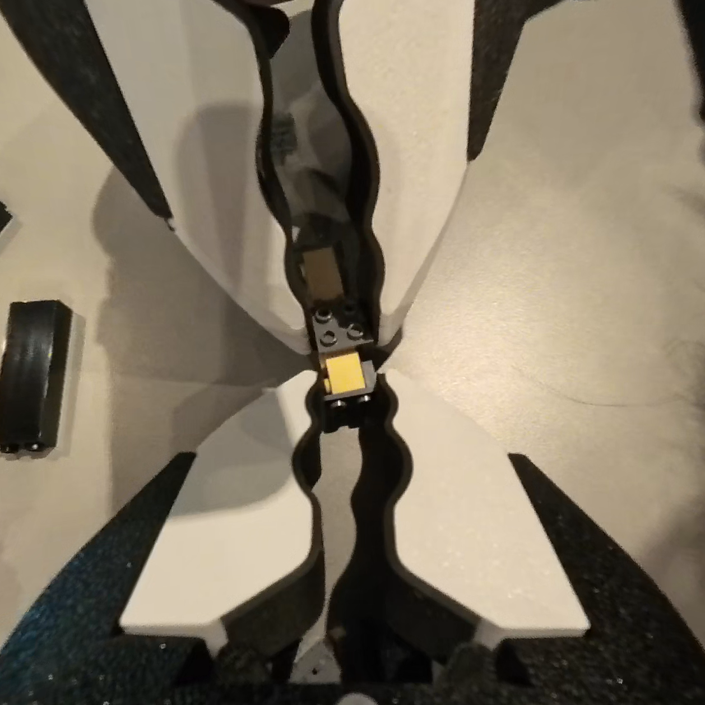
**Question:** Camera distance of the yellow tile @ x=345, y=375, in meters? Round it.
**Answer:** It's roughly 0.13 m from the lens.

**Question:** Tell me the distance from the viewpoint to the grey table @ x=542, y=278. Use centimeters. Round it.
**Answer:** Close to 16 cm.

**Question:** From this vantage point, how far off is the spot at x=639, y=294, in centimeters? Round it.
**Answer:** That's 16 cm.

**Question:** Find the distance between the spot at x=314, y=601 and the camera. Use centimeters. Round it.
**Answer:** Estimated at 7 cm.

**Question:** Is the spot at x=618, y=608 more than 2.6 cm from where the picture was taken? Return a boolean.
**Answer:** True

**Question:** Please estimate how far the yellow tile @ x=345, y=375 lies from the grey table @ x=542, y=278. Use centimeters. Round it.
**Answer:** About 8 cm.

